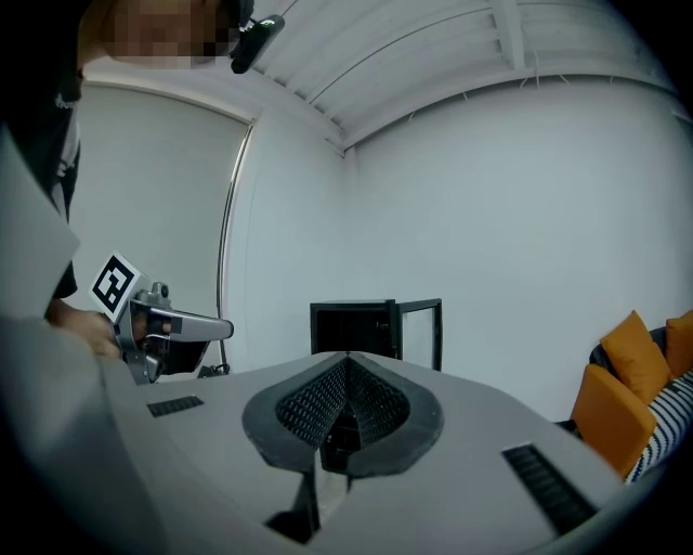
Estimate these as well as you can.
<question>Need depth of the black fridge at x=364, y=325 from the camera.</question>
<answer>I'd say 77.6 cm.</answer>
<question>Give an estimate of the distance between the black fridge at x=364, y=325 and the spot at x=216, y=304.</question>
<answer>Approximately 90.5 cm.</answer>
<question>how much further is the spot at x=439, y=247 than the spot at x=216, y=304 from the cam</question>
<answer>22.8 cm.</answer>
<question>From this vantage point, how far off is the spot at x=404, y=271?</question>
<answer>123.5 cm, roughly.</answer>
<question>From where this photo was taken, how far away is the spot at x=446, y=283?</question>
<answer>The spot at x=446, y=283 sits about 103.1 cm away.</answer>
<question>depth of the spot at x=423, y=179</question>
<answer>I'd say 114.6 cm.</answer>
